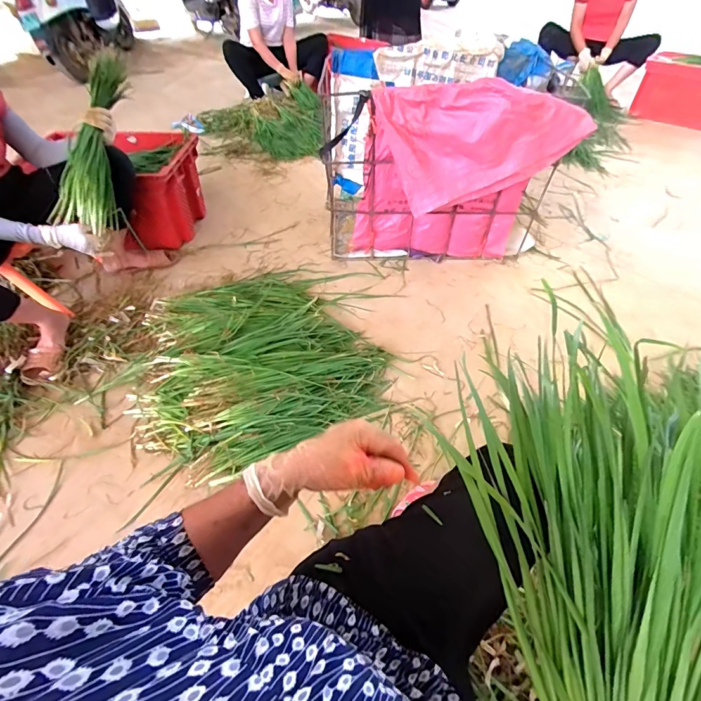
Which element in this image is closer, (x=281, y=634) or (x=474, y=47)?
(x=281, y=634)

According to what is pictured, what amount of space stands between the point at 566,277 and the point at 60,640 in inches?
65.04

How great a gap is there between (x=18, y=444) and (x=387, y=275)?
125.6 centimetres

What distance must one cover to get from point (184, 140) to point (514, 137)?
1197 mm

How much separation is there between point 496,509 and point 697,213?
222.6 centimetres

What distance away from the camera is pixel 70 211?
42.52 inches

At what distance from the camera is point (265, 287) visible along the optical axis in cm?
132.2

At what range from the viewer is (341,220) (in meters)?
1.66

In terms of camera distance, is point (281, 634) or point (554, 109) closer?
point (281, 634)

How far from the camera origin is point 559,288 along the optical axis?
4.580 feet

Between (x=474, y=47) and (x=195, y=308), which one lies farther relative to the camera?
(x=474, y=47)

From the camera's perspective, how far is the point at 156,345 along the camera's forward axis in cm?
114.7

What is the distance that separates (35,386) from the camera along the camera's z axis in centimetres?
111.5

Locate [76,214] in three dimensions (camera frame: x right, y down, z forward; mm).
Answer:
(-791, -391, 1074)

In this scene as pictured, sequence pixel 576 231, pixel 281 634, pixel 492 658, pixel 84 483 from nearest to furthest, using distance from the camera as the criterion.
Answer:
pixel 281 634 → pixel 492 658 → pixel 84 483 → pixel 576 231

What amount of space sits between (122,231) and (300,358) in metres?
0.81

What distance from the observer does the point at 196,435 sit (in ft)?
3.10

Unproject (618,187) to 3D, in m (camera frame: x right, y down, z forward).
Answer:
(1.413, -0.857, 1.975)

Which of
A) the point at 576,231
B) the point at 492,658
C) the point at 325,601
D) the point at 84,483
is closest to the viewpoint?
the point at 325,601

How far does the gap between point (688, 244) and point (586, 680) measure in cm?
192.3

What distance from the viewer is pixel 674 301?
131.0 centimetres

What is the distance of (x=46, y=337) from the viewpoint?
1.19 metres

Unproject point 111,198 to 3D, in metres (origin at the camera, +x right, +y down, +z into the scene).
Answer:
(-0.732, -0.467, 1.143)
